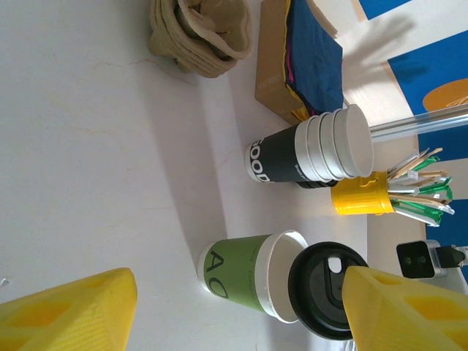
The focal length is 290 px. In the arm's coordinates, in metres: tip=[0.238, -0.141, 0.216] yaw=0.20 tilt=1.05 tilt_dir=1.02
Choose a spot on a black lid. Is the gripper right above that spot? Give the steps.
Black lid: pixel (314, 287)
Where the gripper would land: (41, 261)
Offset right in the image ~ 0.176 m
Offset up in the image ~ -0.024 m
Image right, in the arm's axes = (cos(yaw), sin(yaw)) = (cos(0.20), sin(0.20)) = (0.980, 0.199)
Image up, in the arm's axes = (-sin(yaw), cos(yaw)) = (-0.199, 0.980)
Move = offset right * image right + offset up * image up = 0.176 * (0.980, 0.199) + (-0.024) * (-0.199, 0.980) = (0.177, 0.012) m
New position = tip + move = (0.238, -0.141) + (0.177, 0.012) = (0.415, -0.129) m
Distance to move = sqrt(0.177**2 + 0.012**2) = 0.177 m
Lined up (within 0.02 m)? 0.177 >= 0.02, so no
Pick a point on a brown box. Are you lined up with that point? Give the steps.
Brown box: pixel (272, 93)
Where the gripper would land: (41, 261)
Offset right in the image ~ 0.270 m
Offset up in the image ~ 0.242 m
Image right, in the arm's axes = (cos(yaw), sin(yaw)) = (cos(0.20), sin(0.20)) = (0.980, 0.199)
Image up, in the arm's axes = (-sin(yaw), cos(yaw)) = (-0.199, 0.980)
Move = offset right * image right + offset up * image up = 0.270 * (0.980, 0.199) + 0.242 * (-0.199, 0.980) = (0.216, 0.291) m
New position = tip + move = (0.238, -0.141) + (0.216, 0.291) = (0.454, 0.150) m
Distance to move = sqrt(0.216**2 + 0.291**2) = 0.362 m
Lined up (within 0.02 m)? 0.362 >= 0.02, so no
